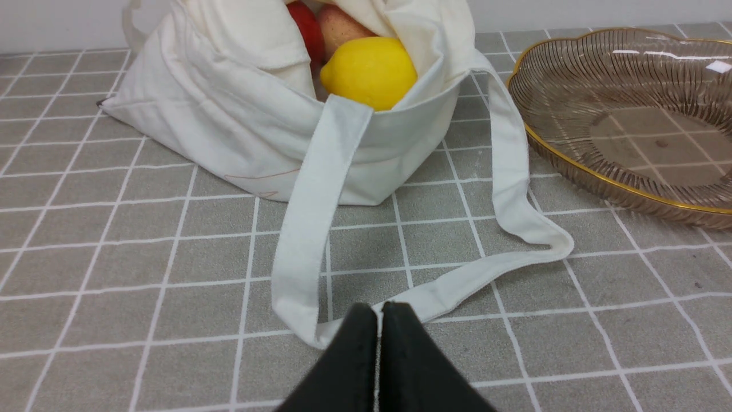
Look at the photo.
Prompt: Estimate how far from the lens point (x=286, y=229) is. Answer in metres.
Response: Looks like 0.242 metres.

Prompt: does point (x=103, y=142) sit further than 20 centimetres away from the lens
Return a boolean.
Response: true

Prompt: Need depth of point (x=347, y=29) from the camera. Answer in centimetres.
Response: Looks like 40.5 centimetres.

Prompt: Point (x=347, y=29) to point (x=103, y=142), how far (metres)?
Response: Around 0.210 metres.

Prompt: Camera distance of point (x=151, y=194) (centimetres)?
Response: Roughly 35.9 centimetres.

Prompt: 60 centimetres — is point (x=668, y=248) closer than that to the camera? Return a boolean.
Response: true

